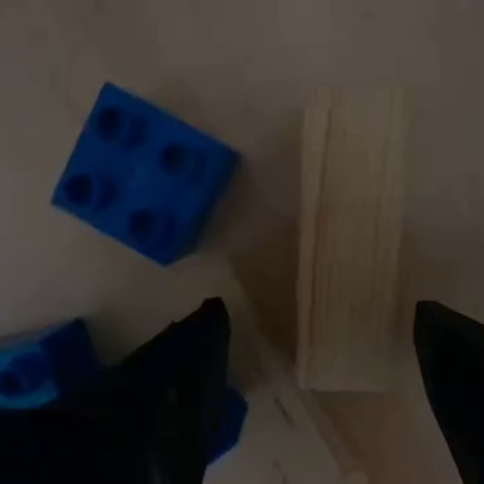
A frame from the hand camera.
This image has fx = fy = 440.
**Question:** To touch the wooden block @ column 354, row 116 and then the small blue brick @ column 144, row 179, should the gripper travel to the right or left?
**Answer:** Left.

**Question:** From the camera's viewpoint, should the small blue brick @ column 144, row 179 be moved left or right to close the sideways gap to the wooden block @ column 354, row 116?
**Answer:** Right.

